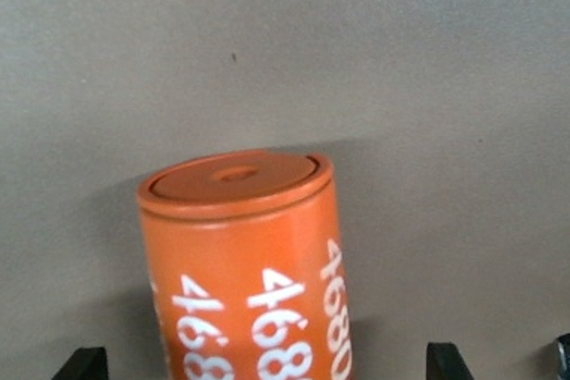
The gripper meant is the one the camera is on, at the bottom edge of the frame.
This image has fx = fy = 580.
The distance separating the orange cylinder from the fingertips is 2.0 in.
